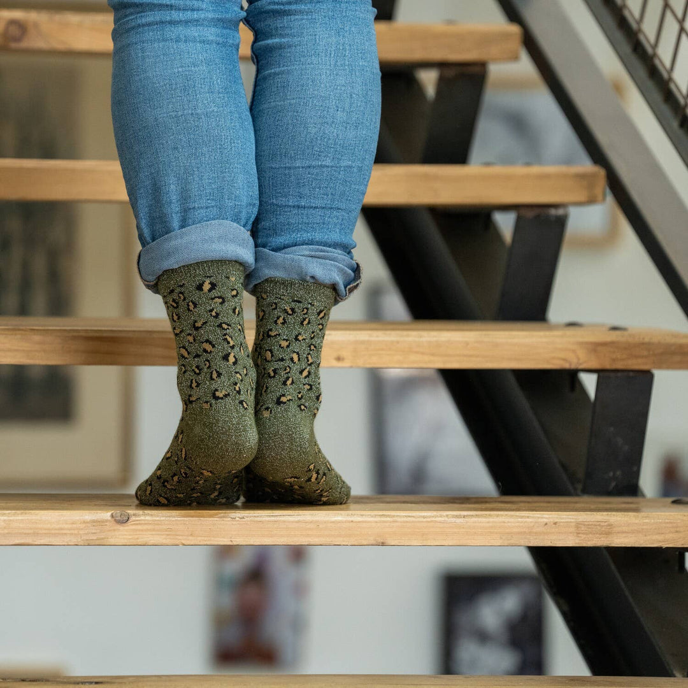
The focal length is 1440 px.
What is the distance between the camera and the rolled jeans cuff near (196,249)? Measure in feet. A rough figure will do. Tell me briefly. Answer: The rolled jeans cuff near (196,249) sits about 4 feet away.
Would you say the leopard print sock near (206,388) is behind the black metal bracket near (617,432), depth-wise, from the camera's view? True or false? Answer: False
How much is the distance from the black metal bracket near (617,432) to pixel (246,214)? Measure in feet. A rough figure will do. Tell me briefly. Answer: I get 2 feet.
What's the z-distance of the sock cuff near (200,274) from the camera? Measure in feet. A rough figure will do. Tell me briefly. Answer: That's 4 feet.
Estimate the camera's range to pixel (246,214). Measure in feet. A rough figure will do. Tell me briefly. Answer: That's 5 feet.
